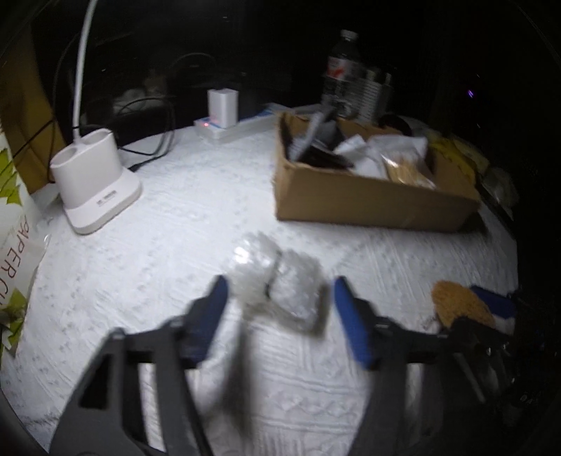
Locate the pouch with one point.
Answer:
(456, 302)

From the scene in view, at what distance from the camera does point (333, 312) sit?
0.491ft

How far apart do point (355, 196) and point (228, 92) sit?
0.232 meters

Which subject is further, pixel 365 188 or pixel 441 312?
pixel 365 188

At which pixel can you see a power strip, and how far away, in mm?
(238,129), 313 mm

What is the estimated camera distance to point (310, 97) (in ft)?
1.671

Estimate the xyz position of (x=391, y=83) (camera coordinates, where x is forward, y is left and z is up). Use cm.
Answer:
(46.4, -33.2, 41.9)

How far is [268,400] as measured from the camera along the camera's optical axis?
10.1 centimetres

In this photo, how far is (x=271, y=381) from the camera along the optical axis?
110 millimetres

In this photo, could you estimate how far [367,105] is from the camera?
453 mm

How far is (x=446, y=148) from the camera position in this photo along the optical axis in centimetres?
34.9

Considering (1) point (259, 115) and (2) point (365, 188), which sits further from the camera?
(1) point (259, 115)

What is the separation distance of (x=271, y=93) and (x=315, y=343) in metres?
0.518

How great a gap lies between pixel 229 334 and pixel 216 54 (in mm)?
361

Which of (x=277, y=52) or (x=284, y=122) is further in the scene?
(x=277, y=52)

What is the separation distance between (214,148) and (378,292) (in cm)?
28.1

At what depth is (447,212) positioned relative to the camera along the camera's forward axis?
192mm

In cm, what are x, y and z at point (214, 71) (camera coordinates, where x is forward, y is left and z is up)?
(25.9, 9.9, 23.9)

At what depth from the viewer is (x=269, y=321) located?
140mm
